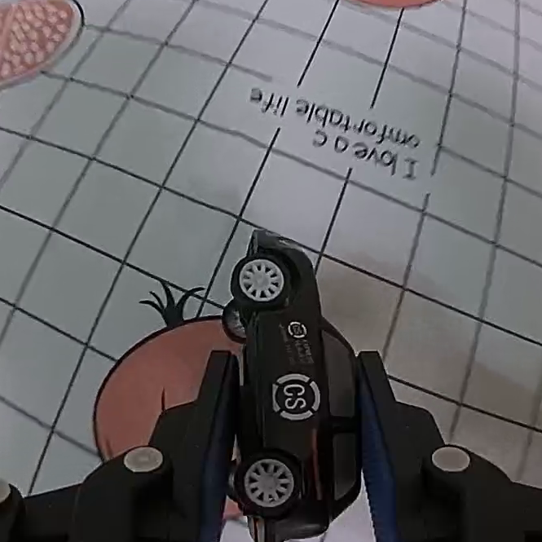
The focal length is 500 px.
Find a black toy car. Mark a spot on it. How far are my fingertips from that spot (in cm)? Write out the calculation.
Where the fingertips would meet: pixel (288, 369), depth ≈ 13.1 cm
Black toy car: pixel (293, 478), depth ≈ 8.5 cm
Forward = object depth − fingertip depth = 8.5 − 13.1 = -4.6 cm
Right of the fingertips ≈ 0.1 cm
Down from the fingertips ≈ 1.0 cm
Total distance = √(forward² + right² + down²) = √((-4.6)² + 0.1² + 1.0²) = 4.7 cm
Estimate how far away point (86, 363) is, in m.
0.142
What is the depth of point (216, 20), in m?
0.197
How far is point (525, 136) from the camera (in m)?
0.189
